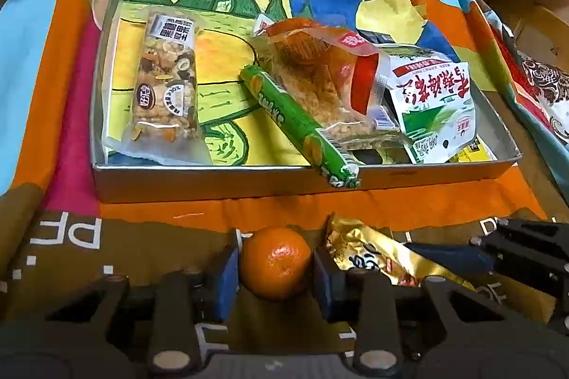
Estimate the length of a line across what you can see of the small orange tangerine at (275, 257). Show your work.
Actual size ≈ 3.1 cm
Endpoints: (275, 227), (275, 300)
Size in the image = 300 − 227 = 73 px
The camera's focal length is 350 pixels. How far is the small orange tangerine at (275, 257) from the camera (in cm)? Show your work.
Depth = focal length × actual size ÷ size in the image = 350 × 3.1 ÷ 73 = 14.9 cm
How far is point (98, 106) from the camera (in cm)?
17.0
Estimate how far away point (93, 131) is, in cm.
15.2
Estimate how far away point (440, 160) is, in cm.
26.4
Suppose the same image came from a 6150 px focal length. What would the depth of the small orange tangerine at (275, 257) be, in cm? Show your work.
Depth = focal length × actual size ÷ size in the image = 6150 × 3.1 ÷ 73 = 261.2 cm
